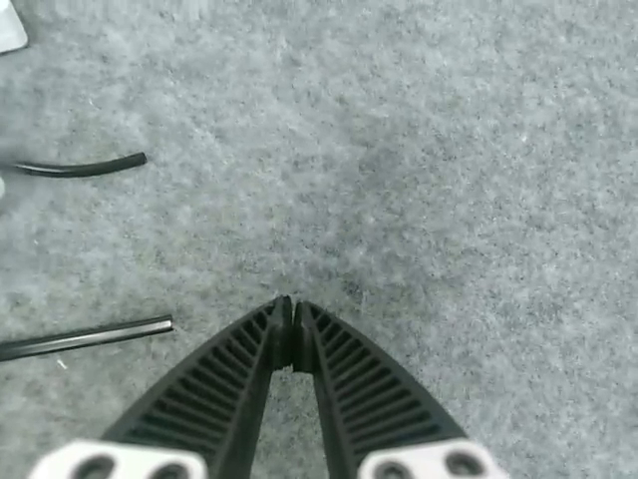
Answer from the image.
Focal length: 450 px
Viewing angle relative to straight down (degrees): 20
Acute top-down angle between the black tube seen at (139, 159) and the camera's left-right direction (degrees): 11
